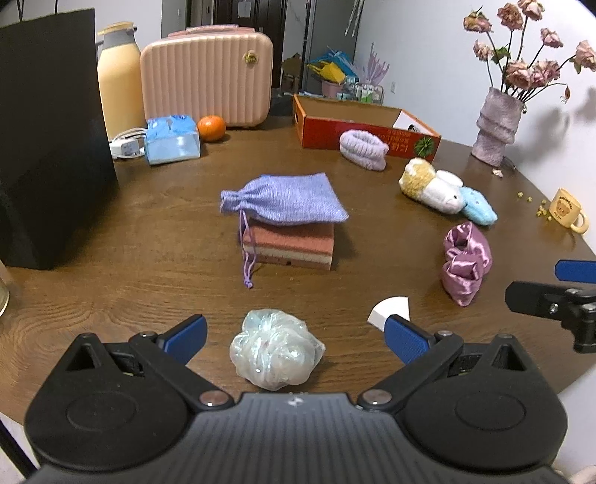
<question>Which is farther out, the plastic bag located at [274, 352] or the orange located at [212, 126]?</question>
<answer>The orange.</answer>
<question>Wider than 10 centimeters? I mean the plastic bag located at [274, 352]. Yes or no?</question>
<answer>No.</answer>
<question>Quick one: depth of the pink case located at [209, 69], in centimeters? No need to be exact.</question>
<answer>49 centimeters.</answer>
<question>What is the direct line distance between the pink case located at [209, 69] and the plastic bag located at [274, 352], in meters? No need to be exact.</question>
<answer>0.58 meters.</answer>
